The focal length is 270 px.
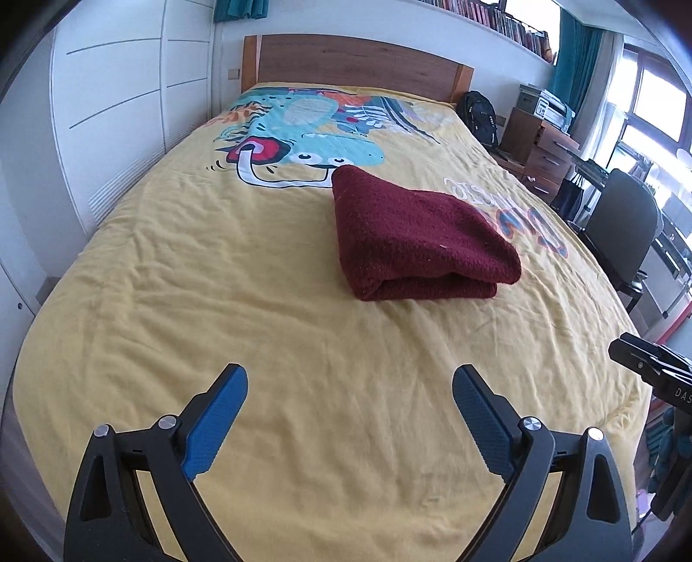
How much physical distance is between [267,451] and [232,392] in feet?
0.506

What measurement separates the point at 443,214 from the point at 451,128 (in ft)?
4.035

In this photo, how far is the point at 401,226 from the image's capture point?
0.326 m

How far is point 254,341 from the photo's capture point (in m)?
0.281

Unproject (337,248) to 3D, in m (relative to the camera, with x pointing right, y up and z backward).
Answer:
(-0.016, 0.062, -0.397)

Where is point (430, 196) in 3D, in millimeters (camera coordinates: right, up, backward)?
(139, 159, -414)

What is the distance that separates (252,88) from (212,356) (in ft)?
5.653

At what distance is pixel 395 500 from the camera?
0.612ft

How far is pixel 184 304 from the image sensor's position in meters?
0.293

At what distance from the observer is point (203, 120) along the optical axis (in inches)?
56.56

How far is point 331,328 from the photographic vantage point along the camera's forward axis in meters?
0.305

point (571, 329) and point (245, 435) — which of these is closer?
point (245, 435)

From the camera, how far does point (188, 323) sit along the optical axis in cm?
27.9

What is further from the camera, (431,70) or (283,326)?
(431,70)

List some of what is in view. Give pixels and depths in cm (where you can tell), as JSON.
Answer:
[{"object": "backpack", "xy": [480, 115], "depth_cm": 138.8}, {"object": "wooden headboard", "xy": [355, 60]}, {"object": "dark chair", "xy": [623, 225]}, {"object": "dark red fleecy garment", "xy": [415, 235], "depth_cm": 31.2}, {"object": "yellow bedspread", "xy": [259, 302], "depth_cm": 31.5}]

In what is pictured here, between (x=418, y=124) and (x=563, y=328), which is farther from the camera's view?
(x=418, y=124)

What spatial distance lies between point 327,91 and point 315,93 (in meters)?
0.091

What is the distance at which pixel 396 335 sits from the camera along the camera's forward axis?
309 mm
